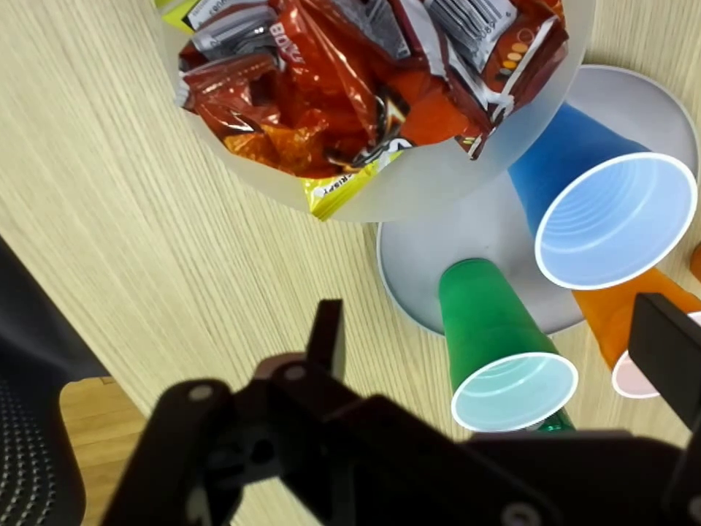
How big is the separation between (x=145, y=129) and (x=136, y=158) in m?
0.023

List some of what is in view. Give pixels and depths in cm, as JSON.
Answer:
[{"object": "orange cup", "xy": [606, 313], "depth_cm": 41.1}, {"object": "green cup", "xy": [485, 313], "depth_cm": 40.1}, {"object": "grey plate", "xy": [417, 256], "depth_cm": 43.8}, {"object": "blue cup", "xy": [602, 204], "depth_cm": 35.1}]

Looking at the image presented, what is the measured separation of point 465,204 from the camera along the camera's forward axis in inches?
16.19

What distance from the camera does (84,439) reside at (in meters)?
1.709

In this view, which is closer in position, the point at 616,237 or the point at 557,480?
the point at 557,480

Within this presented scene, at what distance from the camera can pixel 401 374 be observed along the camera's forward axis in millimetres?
530

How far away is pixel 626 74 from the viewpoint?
1.170ft

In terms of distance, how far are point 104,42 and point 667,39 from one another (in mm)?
357

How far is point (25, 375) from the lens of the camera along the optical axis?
0.774m

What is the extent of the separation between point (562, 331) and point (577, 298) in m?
0.066

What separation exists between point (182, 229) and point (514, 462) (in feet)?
1.164

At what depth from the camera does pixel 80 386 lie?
1.554m

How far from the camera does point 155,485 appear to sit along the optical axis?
3.42 inches

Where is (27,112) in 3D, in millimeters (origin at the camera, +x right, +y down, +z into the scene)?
(-197, -93, 343)

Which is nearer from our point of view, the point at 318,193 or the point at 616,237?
the point at 318,193

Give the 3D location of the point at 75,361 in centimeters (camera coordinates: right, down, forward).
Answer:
(-39.9, 14.4, 81.0)

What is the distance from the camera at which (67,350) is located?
31.31 inches

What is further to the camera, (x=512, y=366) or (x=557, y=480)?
(x=512, y=366)
